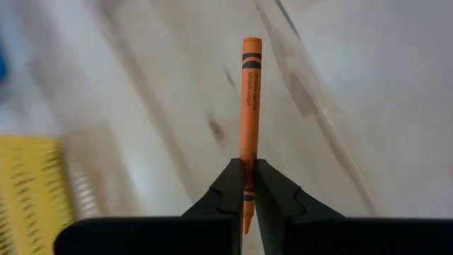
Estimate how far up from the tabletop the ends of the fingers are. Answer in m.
around 0.059 m
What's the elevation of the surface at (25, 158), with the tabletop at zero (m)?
around 0.034 m
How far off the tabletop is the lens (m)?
around 0.165 m
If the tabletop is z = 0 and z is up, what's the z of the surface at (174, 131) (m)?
around 0.000 m
